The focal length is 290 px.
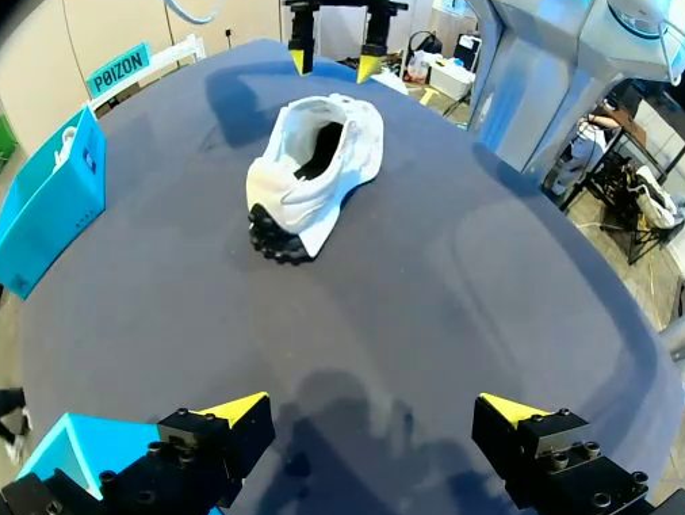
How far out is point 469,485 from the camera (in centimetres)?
19.4

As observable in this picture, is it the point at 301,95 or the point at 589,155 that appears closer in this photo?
the point at 301,95

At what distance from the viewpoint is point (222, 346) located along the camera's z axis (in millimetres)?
276

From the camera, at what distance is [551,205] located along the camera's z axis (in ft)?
1.27

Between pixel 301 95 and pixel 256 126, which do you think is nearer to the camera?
pixel 256 126

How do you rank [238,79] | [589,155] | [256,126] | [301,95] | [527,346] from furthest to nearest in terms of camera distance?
[589,155]
[238,79]
[301,95]
[256,126]
[527,346]

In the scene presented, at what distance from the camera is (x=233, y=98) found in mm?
560

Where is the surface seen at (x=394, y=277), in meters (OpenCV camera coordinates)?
(0.058, 0.022, 0.317)

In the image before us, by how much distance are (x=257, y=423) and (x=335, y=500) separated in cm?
19.1

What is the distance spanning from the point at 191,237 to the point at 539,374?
469mm

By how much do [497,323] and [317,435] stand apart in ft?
0.75

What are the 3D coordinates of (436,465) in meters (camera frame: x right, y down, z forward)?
(0.086, 0.198, 0.210)

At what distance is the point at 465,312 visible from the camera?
0.29 m

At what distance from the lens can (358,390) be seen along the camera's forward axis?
0.25 metres

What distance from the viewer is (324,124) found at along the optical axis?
1.123 feet

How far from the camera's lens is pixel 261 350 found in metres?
0.28

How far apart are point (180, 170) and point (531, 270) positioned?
1.874 feet

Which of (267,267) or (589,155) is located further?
(589,155)

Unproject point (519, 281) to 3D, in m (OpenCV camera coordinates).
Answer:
(0.223, 0.026, 0.313)

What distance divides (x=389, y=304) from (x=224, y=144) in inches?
15.82

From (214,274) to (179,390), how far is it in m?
0.14

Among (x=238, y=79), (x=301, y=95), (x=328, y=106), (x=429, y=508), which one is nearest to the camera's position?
(x=429, y=508)

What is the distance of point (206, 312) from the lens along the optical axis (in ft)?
0.97
